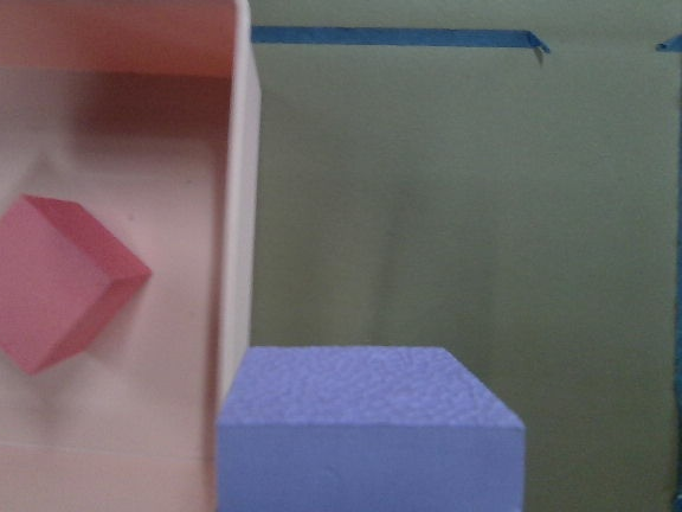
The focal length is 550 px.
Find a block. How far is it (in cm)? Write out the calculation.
Location: (328, 428)
Edge pixels: (218, 429), (523, 429)
Apparent span = 523 - 218 = 305 px
Actual span ~ 5.2 cm
Depth = focal length * actual span / apparent span = 550 * 5.2 / 305 = 9.4 cm
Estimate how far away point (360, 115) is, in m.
0.32
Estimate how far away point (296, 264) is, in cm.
31.6
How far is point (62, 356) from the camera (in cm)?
28.1
